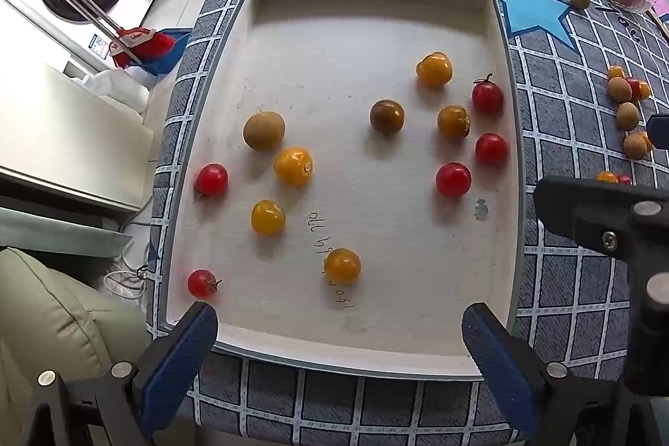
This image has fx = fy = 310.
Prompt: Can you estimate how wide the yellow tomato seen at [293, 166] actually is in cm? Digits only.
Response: 2.4

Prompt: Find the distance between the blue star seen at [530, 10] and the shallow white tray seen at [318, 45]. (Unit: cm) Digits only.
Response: 22.1

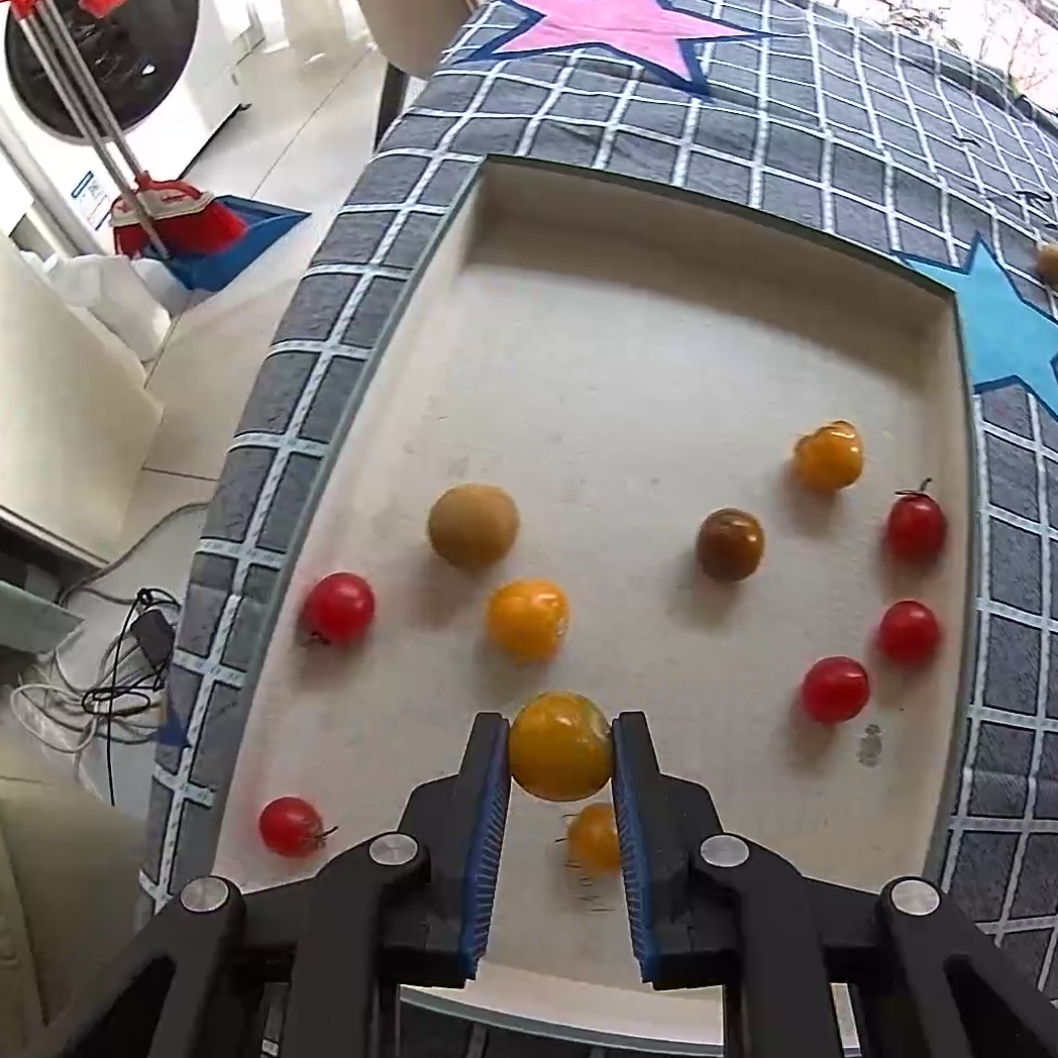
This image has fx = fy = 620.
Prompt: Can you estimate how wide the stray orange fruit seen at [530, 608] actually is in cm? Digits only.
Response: 2.4

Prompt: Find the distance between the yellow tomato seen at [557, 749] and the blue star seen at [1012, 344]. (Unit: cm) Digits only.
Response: 31.3

